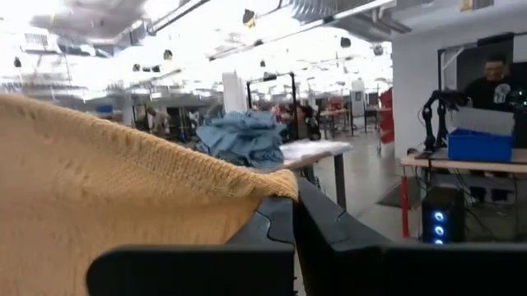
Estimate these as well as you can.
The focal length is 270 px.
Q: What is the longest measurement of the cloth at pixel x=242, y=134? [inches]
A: 21.7 inches
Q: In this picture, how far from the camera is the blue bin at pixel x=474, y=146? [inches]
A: 97.3 inches
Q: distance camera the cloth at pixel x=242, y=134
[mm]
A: 1703 millimeters
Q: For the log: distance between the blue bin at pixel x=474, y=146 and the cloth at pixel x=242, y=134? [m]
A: 2.251 meters
